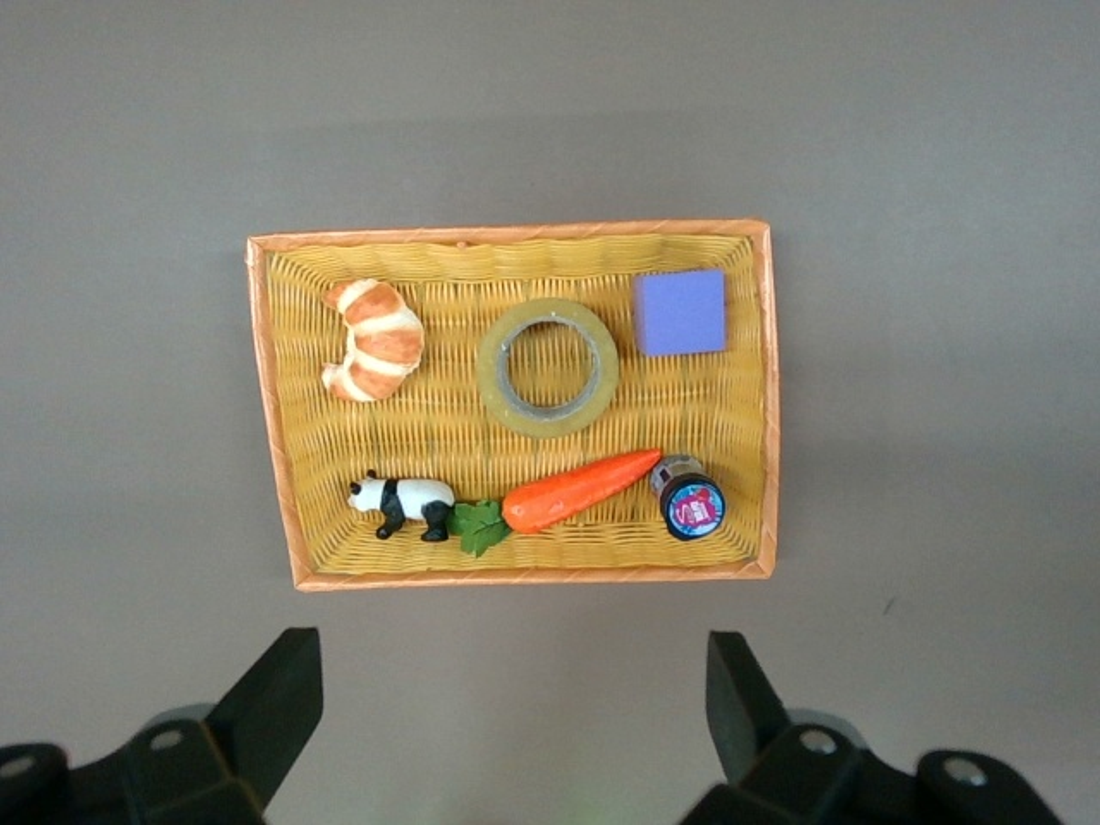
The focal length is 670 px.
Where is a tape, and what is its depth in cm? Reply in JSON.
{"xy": [540, 421], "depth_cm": 53.0}
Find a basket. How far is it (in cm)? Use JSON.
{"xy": [708, 408], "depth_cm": 57.4}
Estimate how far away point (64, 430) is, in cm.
58.3
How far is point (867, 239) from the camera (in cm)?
55.8
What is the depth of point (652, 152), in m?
0.545
